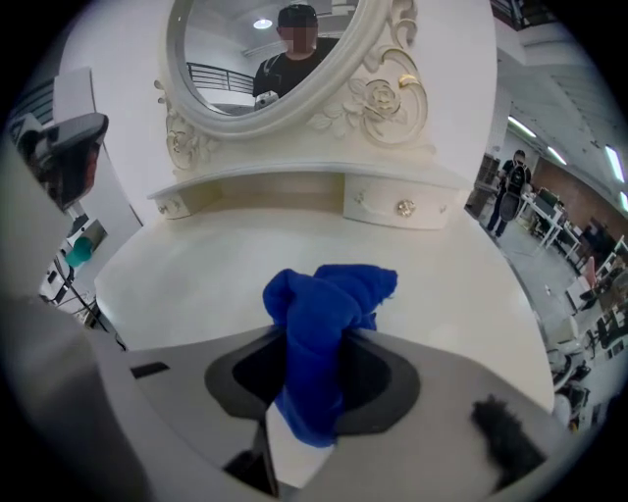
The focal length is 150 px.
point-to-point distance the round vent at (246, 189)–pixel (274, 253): Round vent not visible.
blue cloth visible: Yes.
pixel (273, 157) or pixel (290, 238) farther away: Pixel (273, 157).
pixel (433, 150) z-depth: 200 millimeters.
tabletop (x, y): (195, 285)
